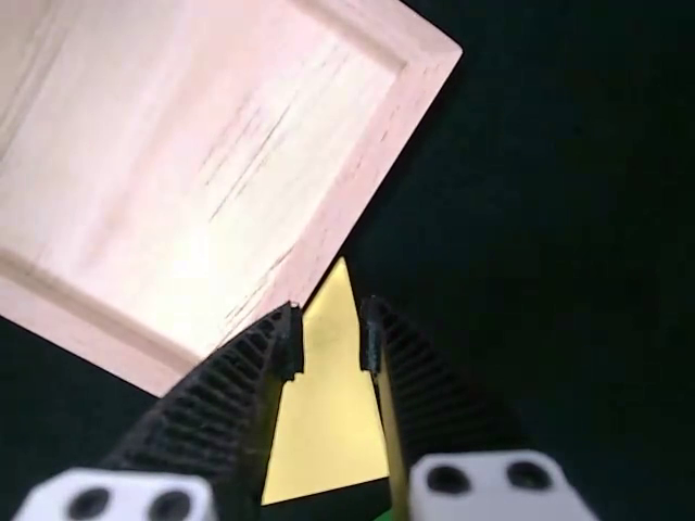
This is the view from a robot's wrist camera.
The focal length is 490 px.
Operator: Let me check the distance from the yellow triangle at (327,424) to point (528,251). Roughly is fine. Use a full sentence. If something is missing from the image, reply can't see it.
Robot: The real-world distance between the yellow triangle at (327,424) and point (528,251) is approximately 81 millimeters.
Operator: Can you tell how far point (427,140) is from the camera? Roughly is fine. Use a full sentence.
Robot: In this image, the depth of point (427,140) is roughly 137 millimeters.
